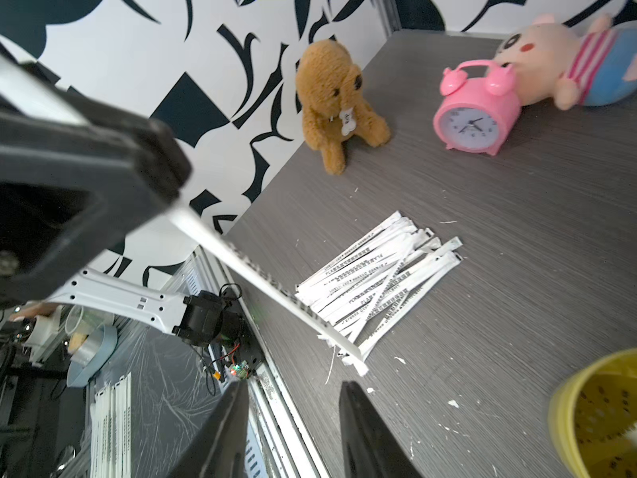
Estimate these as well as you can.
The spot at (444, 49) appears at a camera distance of 60 cm.
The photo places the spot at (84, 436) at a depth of 68 cm.
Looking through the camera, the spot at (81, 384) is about 78 cm away.
